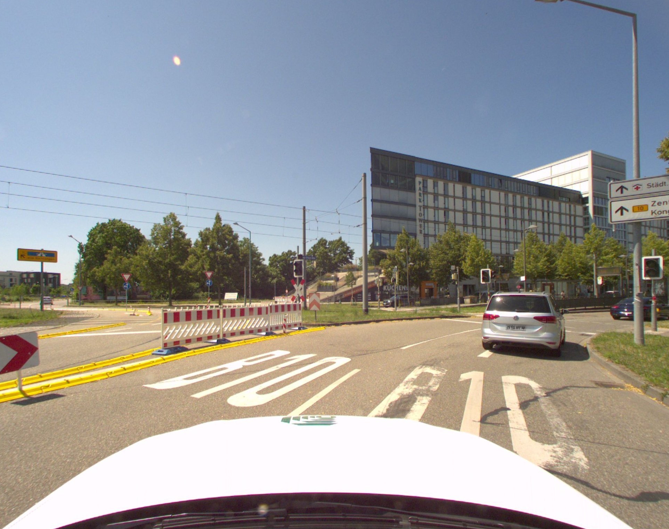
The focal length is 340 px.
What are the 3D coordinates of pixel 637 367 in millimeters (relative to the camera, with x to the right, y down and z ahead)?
(5533, 1901, 6662)

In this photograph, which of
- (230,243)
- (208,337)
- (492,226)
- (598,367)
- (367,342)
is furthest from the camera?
(492,226)

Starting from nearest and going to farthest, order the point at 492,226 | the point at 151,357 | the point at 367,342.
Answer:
the point at 151,357 → the point at 367,342 → the point at 492,226

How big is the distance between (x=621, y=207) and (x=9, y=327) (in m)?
20.9

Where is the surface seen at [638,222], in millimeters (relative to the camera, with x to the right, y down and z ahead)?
(8797, -1169, 10854)

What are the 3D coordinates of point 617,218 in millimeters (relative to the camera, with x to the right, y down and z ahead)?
(8404, -1321, 11091)

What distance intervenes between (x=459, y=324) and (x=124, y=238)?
66624 millimetres

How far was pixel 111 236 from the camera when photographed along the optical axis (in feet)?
206

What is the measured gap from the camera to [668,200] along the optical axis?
1058 centimetres

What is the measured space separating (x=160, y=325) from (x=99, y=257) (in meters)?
56.2

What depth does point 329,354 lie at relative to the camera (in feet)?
26.6

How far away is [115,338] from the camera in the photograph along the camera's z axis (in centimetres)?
964

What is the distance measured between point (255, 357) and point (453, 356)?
189 inches

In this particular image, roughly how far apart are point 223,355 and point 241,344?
5.76ft

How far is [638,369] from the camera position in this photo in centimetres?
655

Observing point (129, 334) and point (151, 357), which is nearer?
point (151, 357)

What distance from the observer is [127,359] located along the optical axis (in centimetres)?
672

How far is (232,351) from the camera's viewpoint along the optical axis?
8011 mm

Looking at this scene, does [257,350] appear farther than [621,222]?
No

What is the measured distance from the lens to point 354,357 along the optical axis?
7854 millimetres

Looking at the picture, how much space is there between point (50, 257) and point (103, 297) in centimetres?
4887

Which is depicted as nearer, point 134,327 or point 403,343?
point 403,343

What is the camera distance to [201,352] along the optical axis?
25.6ft
